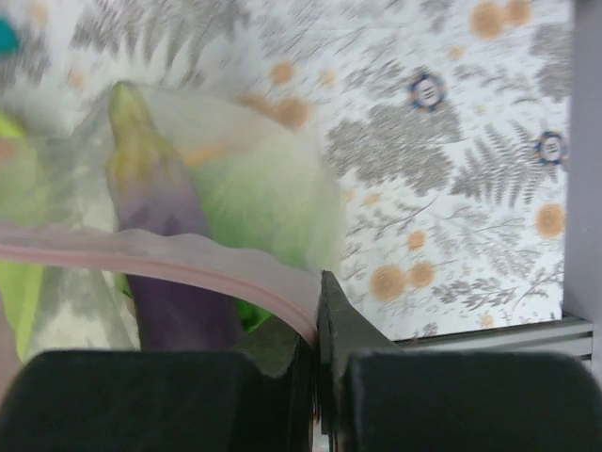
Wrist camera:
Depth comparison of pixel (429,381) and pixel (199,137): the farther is pixel (199,137).
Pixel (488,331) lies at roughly 18 in from the camera.
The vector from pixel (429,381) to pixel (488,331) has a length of 20 in.
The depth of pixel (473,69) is 17 in.
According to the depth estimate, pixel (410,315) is 17 in from the camera.
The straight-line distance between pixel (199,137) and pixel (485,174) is 12 in.
